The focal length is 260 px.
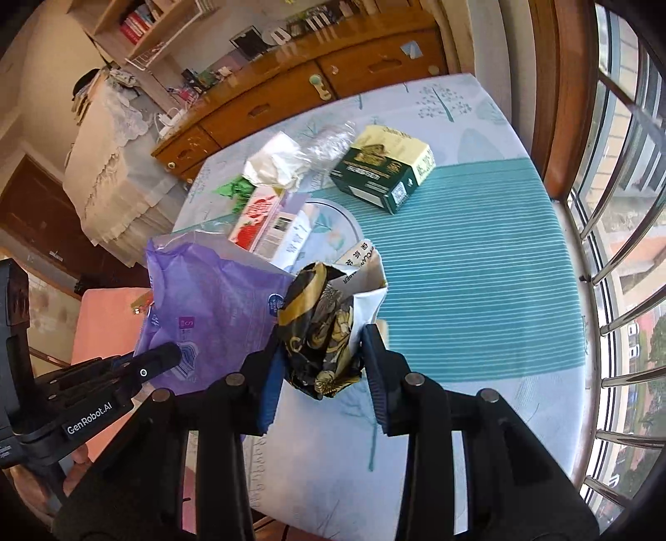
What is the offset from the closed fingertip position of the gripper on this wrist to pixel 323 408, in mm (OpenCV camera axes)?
(-3, 99, 81)

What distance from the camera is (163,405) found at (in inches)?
2.41

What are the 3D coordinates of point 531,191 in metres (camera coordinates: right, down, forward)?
(0.220, -0.075, 0.202)

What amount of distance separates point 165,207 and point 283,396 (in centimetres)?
128.1

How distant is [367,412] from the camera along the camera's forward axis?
19.2 cm

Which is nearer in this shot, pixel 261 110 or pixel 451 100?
pixel 451 100

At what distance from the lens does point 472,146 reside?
0.854ft

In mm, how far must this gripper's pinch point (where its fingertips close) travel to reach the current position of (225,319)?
64

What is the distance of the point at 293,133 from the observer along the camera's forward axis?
0.455m

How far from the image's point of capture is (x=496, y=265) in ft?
0.642

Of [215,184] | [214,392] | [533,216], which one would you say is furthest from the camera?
[215,184]

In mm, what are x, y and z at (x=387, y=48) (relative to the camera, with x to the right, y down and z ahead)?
(161, -557, 486)

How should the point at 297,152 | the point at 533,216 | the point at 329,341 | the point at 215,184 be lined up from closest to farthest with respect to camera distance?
the point at 329,341 < the point at 533,216 < the point at 297,152 < the point at 215,184

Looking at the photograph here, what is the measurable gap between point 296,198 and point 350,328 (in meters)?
0.217

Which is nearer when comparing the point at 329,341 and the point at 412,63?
the point at 329,341

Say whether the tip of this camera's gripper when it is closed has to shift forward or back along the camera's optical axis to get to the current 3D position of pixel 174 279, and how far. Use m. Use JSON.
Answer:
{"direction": "forward", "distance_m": 0.023}

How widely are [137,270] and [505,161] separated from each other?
9.138 feet

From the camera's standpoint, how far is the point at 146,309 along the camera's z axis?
305mm

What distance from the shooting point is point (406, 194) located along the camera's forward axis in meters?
0.261

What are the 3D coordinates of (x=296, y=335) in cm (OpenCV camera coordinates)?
(-1.2, 3.1, 10.4)

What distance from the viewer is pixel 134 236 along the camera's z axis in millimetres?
1384

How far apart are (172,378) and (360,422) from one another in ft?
0.520

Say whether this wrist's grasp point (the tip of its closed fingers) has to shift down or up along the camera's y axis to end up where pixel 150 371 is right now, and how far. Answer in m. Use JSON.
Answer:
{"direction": "down", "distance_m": 0.040}

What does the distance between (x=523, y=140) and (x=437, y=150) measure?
0.463 metres

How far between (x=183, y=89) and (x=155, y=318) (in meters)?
1.404

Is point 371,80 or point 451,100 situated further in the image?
point 371,80

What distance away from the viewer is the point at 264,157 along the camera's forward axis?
0.327 meters
